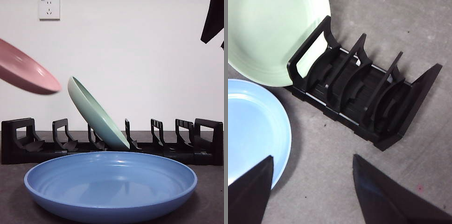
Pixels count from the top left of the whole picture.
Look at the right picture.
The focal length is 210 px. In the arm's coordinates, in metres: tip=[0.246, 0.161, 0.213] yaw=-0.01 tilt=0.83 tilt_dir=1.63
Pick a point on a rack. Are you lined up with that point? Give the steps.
Rack: at (364, 97)
Spot straight below the gripper: (321, 192)
Gap right in the image ≈ 0.071 m
Gap up in the image ≈ 0.140 m
Image right, in the arm's axes = (cos(yaw), sin(yaw)) = (cos(-0.01), sin(-0.01)) = (1.000, -0.010)
Image up, in the arm's axes = (-sin(yaw), cos(yaw)) = (0.010, 1.000)
Move = gap right × image right + gap up × image up = 0.071 × (1.000, -0.010) + 0.140 × (0.010, 1.000) = (0.072, 0.139) m
Goal = tip + move = (0.246, 0.161) + (0.072, 0.139) = (0.318, 0.300) m
Distance to move = √(0.072² + 0.139²) = 0.157 m
Lined up (within 0.02 m)? 0.157 ≥ 0.02, so no
